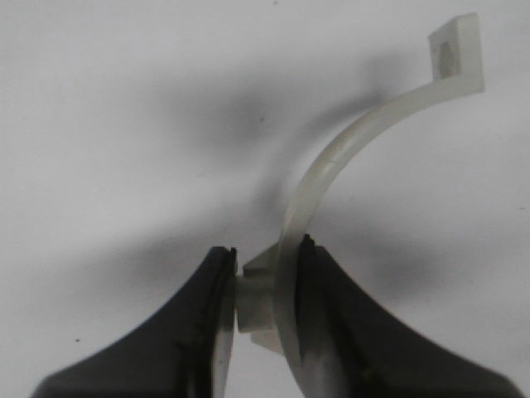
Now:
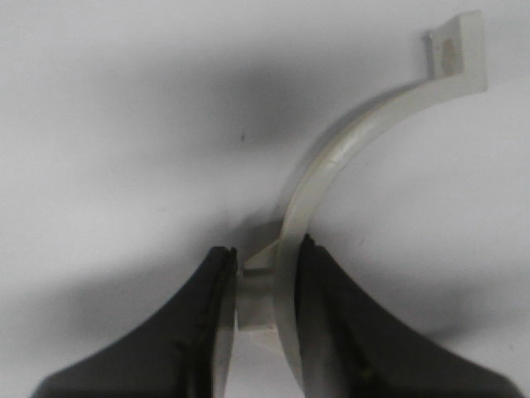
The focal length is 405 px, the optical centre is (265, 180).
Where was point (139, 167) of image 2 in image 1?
[195, 145]
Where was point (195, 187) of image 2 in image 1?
[236, 160]
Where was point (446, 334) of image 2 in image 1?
[427, 272]
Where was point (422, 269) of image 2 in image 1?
[407, 221]
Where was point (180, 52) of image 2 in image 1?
[225, 60]
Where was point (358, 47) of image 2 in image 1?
[356, 54]
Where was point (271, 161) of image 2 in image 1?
[292, 139]
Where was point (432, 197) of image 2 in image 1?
[414, 166]
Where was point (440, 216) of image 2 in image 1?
[420, 181]
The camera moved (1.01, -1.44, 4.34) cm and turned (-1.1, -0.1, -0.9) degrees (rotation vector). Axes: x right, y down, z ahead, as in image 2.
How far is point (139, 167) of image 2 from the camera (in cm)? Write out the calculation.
Match in image 1: (195, 145)
Lens distortion: small
With the camera's turn undone = (195, 145) rotated by (1.1, 0.1, 0.9) degrees = (196, 136)
Disparity in x = 196 − 139 = 57 px
Pixels from centre = 196 − 265 = -69 px
Depth = (focal length × move right − pixels from centre × move ahead) ÷ disparity = (405 × 1.01 − (-69) × 4.34) ÷ 57 = (409.05 − (-299.46)) ÷ 57 = 708.51 ÷ 57 = 12.4 cm
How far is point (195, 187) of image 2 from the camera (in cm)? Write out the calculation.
Match in image 1: (236, 160)
Lens distortion: small
With the camera's turn undone = (236, 160) rotated by (1.1, 0.1, 0.9) degrees = (237, 152)
Disparity in x = 237 − 195 = 42 px
Pixels from centre = 237 − 265 = -28 px
Depth = (focal length × move right − pixels from centre × move ahead) ÷ disparity = (405 × 1.01 − (-28) × 4.34) ÷ 42 = (409.05 − (-121.52)) ÷ 42 = 530.57 ÷ 42 = 12.6 cm
